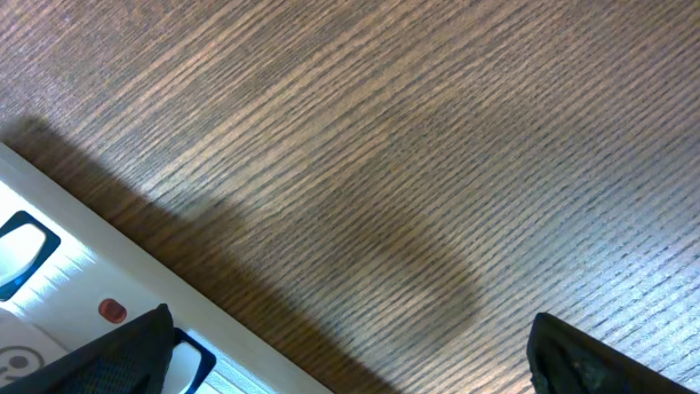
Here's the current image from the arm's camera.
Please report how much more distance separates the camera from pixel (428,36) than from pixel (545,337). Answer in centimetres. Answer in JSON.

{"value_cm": 2.1}

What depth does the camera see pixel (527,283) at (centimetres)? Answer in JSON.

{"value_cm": 11.1}

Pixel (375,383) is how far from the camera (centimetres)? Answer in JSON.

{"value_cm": 11.7}

